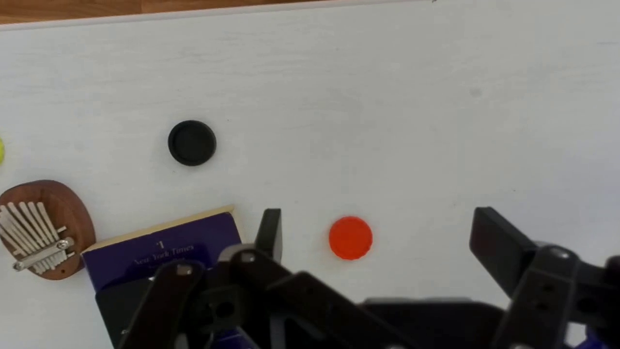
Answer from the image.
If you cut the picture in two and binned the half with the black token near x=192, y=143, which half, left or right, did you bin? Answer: Left.
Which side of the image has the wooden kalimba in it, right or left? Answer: Left.
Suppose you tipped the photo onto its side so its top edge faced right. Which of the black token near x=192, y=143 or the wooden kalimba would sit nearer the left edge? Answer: The wooden kalimba.
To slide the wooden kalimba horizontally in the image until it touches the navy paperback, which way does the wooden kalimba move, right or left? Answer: Right.
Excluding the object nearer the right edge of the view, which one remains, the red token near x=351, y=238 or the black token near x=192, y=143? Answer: The black token.
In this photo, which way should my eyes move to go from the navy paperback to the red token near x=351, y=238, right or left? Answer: Right.
